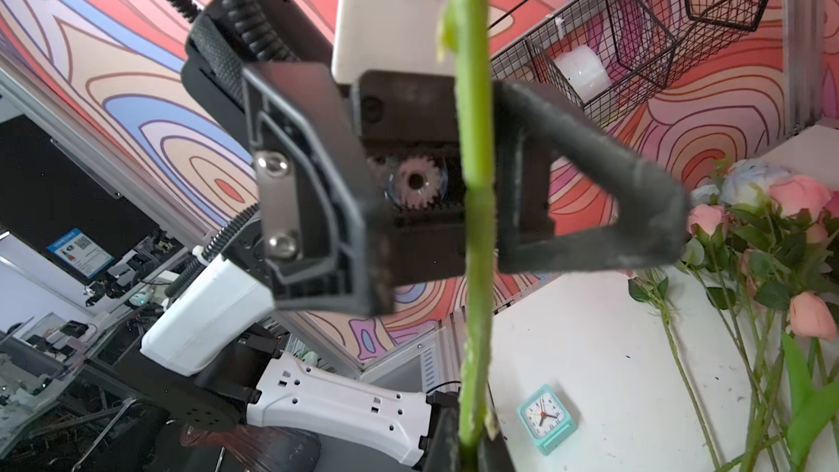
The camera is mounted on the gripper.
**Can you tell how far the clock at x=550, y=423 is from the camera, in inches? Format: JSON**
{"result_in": 18.6}

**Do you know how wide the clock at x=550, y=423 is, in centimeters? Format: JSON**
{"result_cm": 6.0}

